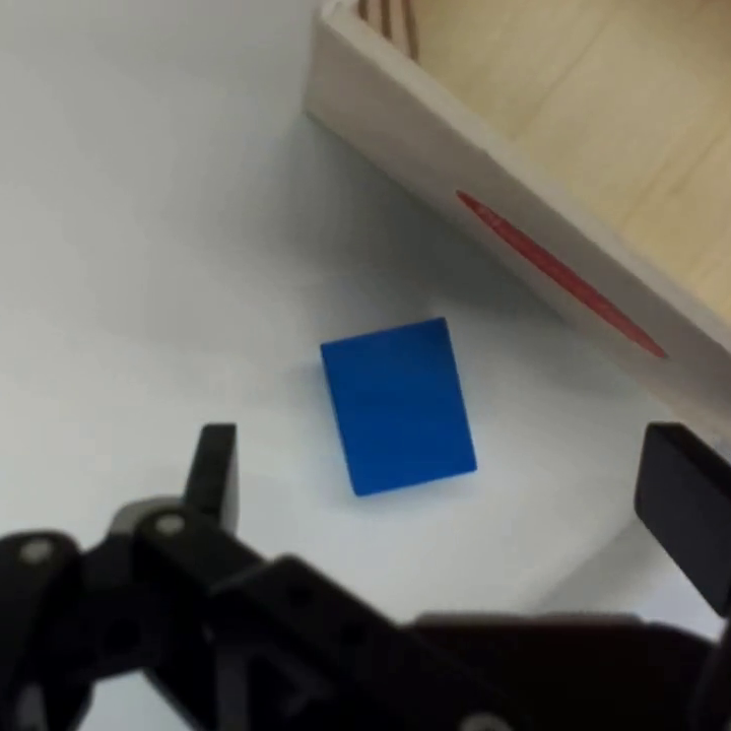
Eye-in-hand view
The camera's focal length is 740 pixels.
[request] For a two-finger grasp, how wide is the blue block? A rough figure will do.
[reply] 30 millimeters.
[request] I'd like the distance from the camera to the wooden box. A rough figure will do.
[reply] 180 millimeters.
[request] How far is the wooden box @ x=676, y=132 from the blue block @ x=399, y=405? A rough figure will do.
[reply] 95 millimeters.
